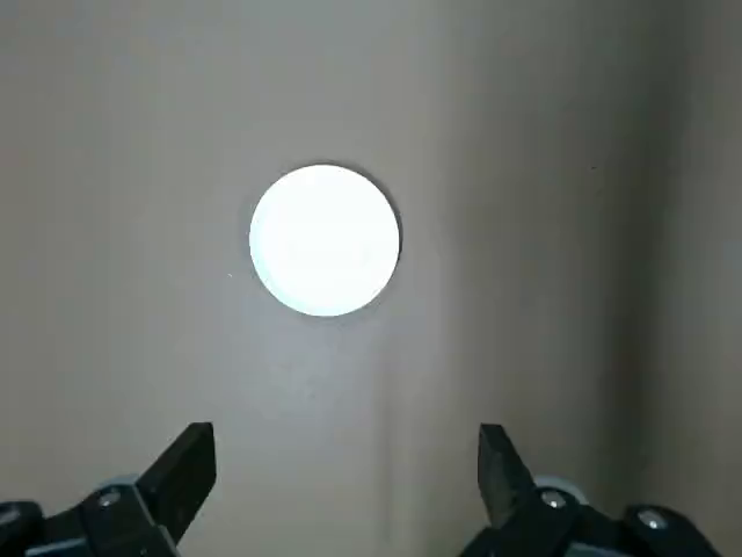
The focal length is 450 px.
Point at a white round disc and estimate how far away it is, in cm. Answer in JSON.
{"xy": [322, 226], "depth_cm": 56.4}
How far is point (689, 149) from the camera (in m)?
0.533
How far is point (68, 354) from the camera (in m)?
0.613
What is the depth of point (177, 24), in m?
0.540
